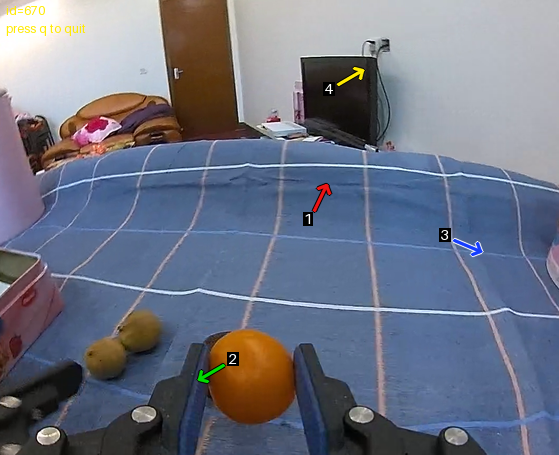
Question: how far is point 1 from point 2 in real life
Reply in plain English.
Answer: 26.8 centimeters or so.

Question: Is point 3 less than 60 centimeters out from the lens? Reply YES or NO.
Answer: YES

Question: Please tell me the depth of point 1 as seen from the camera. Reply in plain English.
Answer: Roughly 33.2 centimeters from the viewpoint.

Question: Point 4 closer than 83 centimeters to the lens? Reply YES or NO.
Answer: NO

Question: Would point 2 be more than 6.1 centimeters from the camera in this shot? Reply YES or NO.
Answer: YES

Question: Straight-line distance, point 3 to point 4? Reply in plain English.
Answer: Looks like 139.0 centimeters.

